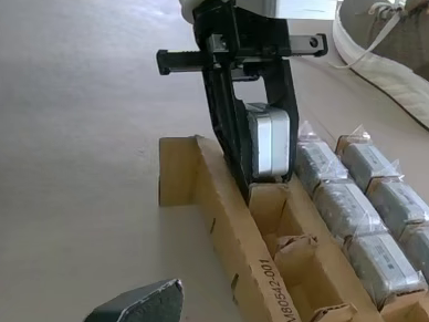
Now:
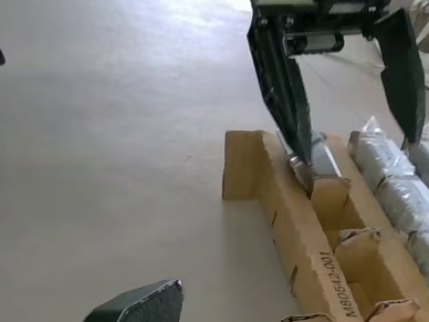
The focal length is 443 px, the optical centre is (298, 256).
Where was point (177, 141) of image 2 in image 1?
[128, 137]
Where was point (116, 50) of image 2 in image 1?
[69, 39]
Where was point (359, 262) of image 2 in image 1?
[298, 267]
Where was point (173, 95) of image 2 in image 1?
[126, 89]
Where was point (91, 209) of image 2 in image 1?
[36, 205]
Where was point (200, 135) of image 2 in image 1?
[153, 132]
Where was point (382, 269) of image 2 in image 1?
[322, 271]
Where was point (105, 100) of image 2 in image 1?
[55, 91]
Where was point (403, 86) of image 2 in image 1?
moved
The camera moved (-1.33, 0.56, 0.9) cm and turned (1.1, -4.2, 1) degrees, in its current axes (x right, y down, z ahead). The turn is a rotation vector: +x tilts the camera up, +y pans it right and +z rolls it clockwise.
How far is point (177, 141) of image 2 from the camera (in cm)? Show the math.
Same point in image 1: (128, 137)
Lens distortion: small
Corrected for the turn = (128, 137) rotated by (-1.1, 4.2, -1) degrees = (163, 152)
Shift in x = 163 − 177 = -14 px
Pixels from centre = 163 − 298 = -135 px
Depth = (focal length × move right − pixels from centre × move ahead) ÷ shift = (443 × (-1.33) − (-135) × 0.9) ÷ (-14) = (-589.19 − (-121.5)) ÷ (-14) = -467.69 ÷ (-14) = 33.4 cm
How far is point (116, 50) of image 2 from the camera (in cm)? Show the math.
Same point in image 1: (69, 39)
Lens distortion: small
Corrected for the turn = (69, 39) rotated by (-1.1, 4.2, -1) degrees = (107, 60)
Shift in y = 60 − 50 = 10 px
Pixels from centre = 60 − 256 = -196 px
Depth = (focal length × move down − pixels from centre × move ahead) ÷ shift = (443 × 0.56 − (-196) × 0.9) ÷ 10 = (248.08 − (-176.4)) ÷ 10 = 424.48 ÷ 10 = 42.4 cm
